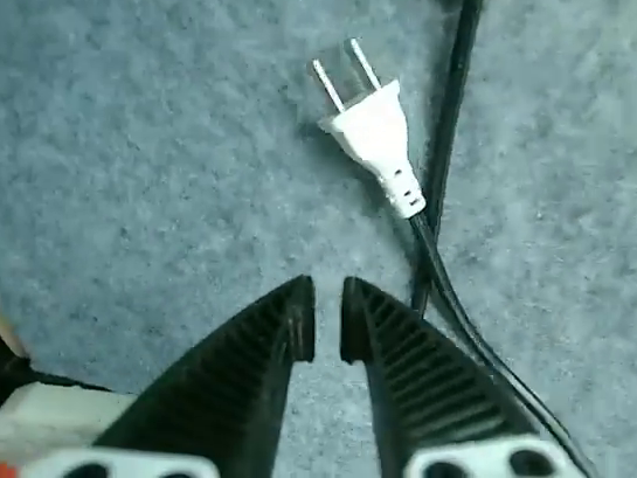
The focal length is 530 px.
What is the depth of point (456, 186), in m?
0.16
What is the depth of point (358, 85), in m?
0.15
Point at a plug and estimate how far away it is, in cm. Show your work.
Location: (368, 126)
Endpoints: (347, 154), (400, 106)
Apparent size = sqrt((400 - 347)^2 + (154 - 106)^2) = 72 px
Real size ≈ 1.9 cm
Depth = focal length * real size / apparent size = 530 * 1.9 / 72 = 14.0 cm
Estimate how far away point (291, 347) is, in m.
0.11
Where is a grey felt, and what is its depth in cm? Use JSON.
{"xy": [158, 180], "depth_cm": 16.0}
